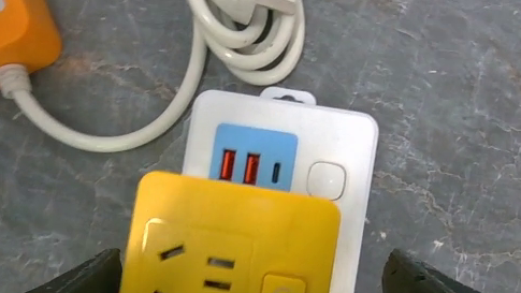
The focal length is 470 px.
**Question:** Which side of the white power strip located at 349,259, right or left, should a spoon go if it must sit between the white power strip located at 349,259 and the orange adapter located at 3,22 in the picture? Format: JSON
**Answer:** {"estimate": "left"}

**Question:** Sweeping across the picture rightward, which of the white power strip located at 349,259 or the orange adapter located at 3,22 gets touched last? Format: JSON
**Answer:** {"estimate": "the white power strip"}

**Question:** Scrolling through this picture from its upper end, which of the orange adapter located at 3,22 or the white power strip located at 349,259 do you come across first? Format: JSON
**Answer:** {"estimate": "the orange adapter"}

